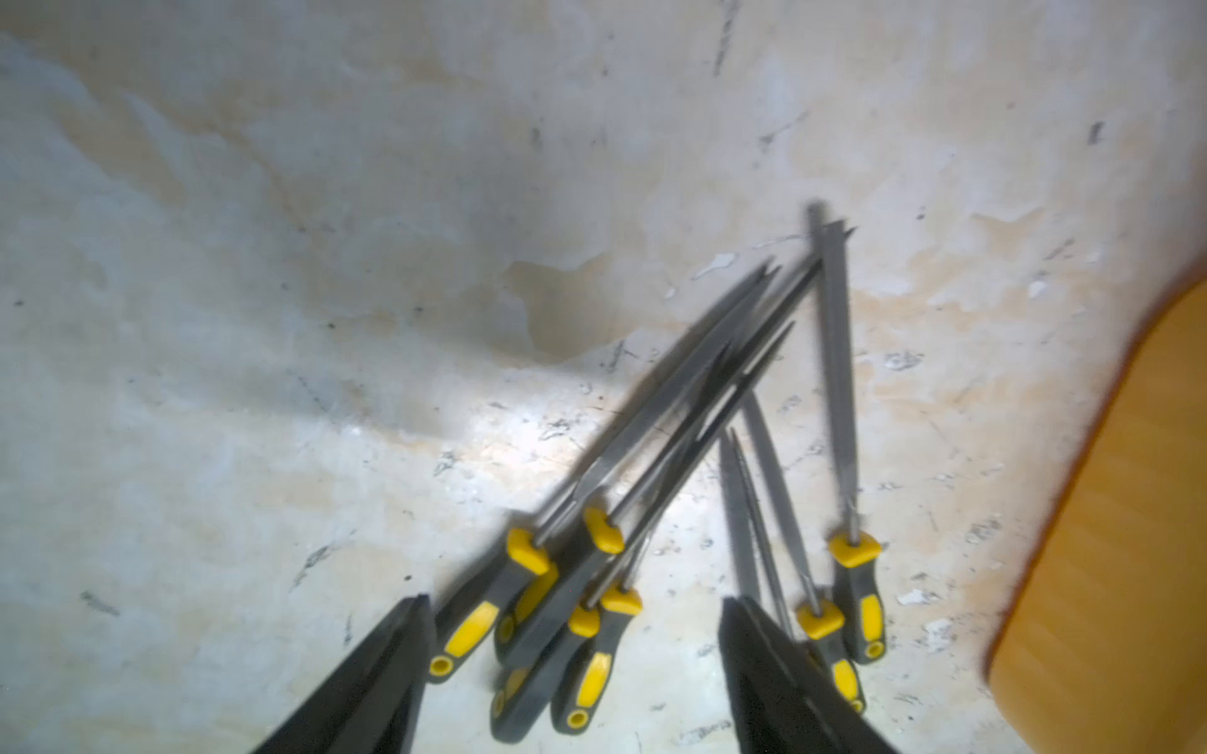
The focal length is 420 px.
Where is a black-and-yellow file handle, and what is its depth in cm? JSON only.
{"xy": [467, 619], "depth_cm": 14.3}
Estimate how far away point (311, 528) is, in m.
0.138
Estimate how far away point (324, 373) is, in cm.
12.4
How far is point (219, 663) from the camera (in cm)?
14.9
